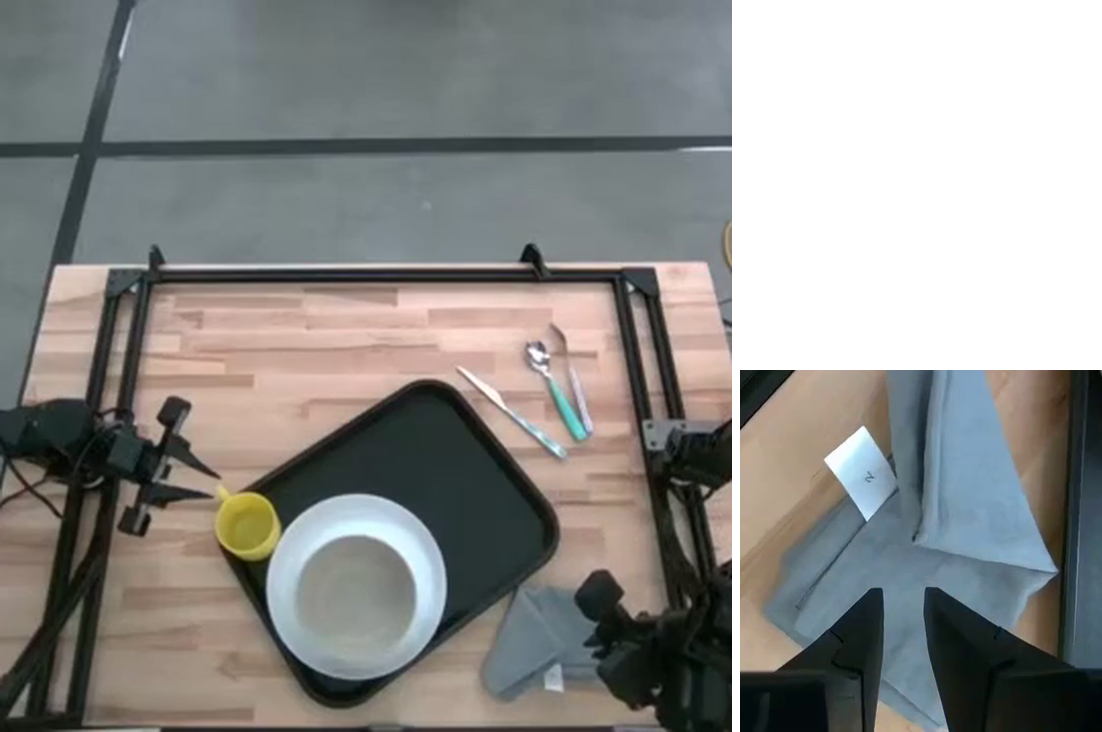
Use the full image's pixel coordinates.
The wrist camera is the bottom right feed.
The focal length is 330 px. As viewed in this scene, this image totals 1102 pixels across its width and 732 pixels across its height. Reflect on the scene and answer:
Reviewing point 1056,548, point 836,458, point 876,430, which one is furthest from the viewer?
point 1056,548

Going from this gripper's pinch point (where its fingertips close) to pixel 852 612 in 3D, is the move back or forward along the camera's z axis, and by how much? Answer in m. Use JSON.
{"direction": "back", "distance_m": 0.025}

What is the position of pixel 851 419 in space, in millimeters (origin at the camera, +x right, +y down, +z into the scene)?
(-37, -70, 172)

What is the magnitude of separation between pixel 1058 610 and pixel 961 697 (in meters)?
0.179

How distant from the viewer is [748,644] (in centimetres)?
15.2

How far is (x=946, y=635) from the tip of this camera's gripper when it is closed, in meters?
0.029

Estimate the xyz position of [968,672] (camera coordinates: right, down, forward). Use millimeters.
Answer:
(10, 26, 70)

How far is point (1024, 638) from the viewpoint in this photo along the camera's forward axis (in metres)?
0.231

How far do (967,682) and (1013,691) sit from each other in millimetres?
20

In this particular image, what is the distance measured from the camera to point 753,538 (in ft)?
0.501

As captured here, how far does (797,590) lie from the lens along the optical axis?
0.523 ft

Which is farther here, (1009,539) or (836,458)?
(1009,539)

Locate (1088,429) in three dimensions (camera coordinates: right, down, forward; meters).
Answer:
(0.110, -0.081, 0.231)

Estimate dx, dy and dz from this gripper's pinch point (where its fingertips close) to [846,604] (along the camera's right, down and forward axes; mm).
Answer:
(-36, 10, 60)

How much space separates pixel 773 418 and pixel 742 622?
0.337 feet

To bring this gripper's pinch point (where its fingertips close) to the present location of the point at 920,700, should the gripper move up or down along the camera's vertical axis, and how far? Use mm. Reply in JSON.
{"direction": "down", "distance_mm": 68}

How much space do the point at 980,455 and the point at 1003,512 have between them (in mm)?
36

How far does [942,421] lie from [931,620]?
12.8cm

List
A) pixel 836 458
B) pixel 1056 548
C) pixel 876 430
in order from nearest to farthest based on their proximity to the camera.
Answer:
1. pixel 836 458
2. pixel 876 430
3. pixel 1056 548

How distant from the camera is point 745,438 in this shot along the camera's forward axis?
0.151 meters

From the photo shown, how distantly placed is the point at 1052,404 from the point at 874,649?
0.213 m

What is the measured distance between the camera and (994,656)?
0.211ft

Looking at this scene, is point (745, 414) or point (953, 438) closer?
point (745, 414)

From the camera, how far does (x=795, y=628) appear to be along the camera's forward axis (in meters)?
0.159

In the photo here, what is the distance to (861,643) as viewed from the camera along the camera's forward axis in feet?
0.222

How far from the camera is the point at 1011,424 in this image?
21.2cm
